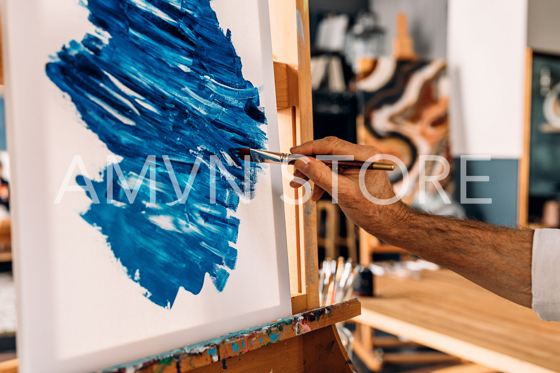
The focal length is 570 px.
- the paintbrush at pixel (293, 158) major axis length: 0.19 m
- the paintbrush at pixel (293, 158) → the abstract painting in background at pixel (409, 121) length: 1.44 m
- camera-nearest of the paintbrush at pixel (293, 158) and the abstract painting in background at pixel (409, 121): the paintbrush
